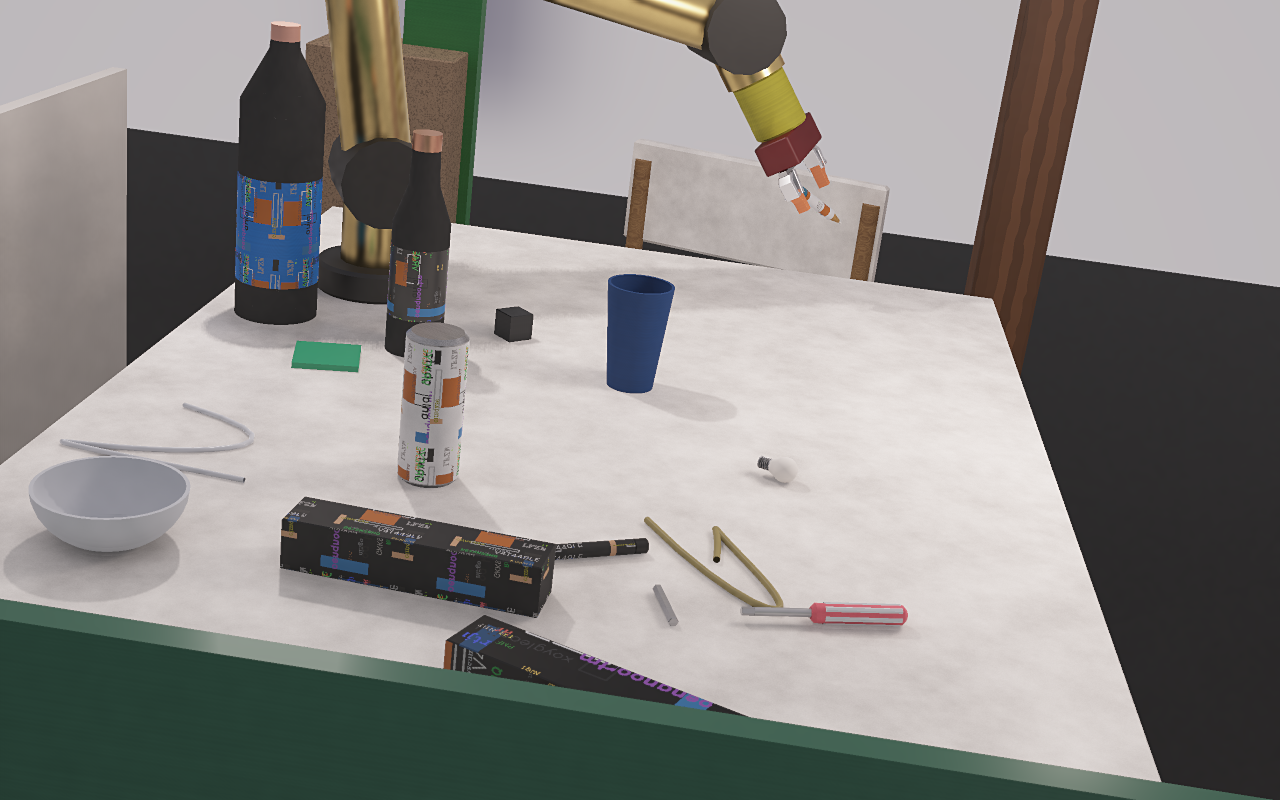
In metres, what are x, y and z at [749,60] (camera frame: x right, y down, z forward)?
(0.131, -0.405, 1.906)

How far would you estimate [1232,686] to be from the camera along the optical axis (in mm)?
2870

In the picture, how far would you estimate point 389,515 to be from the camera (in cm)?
120.8

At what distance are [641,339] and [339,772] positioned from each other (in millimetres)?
835

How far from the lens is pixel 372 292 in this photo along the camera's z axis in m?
1.80

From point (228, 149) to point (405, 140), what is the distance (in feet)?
14.04

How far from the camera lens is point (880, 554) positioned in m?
1.34

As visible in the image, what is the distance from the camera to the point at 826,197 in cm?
248.9

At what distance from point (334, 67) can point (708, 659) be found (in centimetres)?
91.0

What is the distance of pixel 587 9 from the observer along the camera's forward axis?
1.84 meters

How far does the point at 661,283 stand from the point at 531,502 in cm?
37.0

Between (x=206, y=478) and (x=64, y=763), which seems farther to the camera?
(x=206, y=478)

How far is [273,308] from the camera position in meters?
1.70

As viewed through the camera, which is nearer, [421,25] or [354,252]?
[354,252]

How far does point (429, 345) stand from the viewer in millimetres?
1313

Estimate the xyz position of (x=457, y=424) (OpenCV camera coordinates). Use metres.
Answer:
(-0.154, 0.021, 1.352)

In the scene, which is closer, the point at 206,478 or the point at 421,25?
the point at 206,478

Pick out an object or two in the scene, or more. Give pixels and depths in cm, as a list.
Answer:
- bowl [109,498]: 124.5 cm
